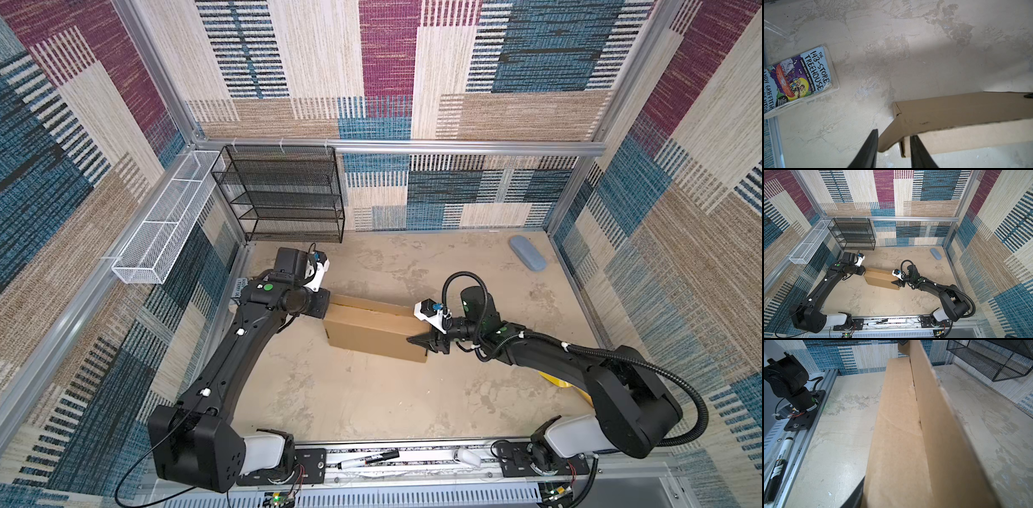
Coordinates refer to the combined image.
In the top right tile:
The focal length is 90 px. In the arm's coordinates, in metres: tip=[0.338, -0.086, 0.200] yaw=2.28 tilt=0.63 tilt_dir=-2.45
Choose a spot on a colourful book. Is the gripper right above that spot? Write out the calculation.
Colourful book: pixel (797, 81)
Spot straight below the gripper: (891, 110)
Error right in the image ≈ -0.253 m
Error up in the image ≈ 0.078 m
Image right, in the arm's axes = (cos(yaw), sin(yaw)) = (cos(2.28), sin(2.28)) = (-0.651, 0.759)
Image up, in the arm's axes = (-sin(yaw), cos(yaw)) = (-0.759, -0.651)
Move = error right × image right + error up × image up = -0.253 × (-0.651, 0.759) + 0.078 × (-0.759, -0.651) = (0.106, -0.243) m
Target = tip + move = (0.338, -0.086) + (0.106, -0.243) = (0.444, -0.329) m
Length of the move = √(0.106² + (-0.243)²) = 0.265 m
Lined up (within 0.02 m)? 0.265 ≥ 0.02, so no
